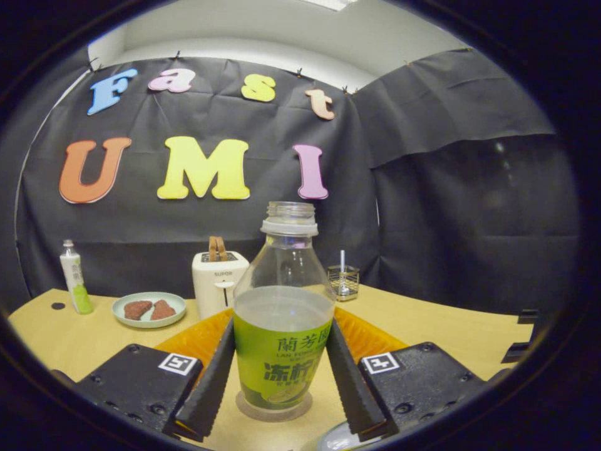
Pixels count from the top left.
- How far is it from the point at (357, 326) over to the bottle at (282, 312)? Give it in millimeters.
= 51
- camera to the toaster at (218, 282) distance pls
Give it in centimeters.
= 34.6
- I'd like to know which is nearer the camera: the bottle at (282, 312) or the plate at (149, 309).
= bottle
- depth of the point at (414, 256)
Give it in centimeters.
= 88.6
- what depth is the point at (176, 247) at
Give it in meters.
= 0.560
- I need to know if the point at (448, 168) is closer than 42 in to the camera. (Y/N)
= Y.
